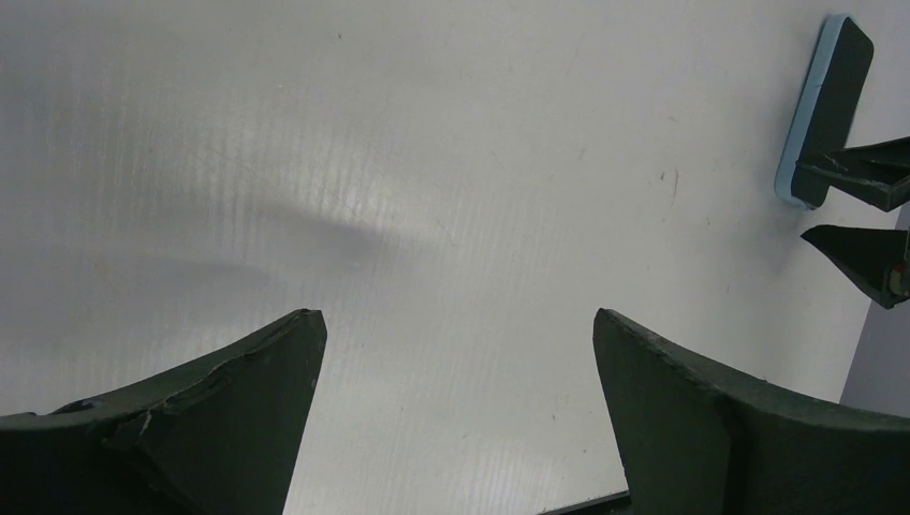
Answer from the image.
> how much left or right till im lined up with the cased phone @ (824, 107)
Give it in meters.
Laterally, the cased phone @ (824, 107) lies away from the gripper tips by 0.300 metres right.
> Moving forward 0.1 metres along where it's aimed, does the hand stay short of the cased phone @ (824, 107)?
Yes.
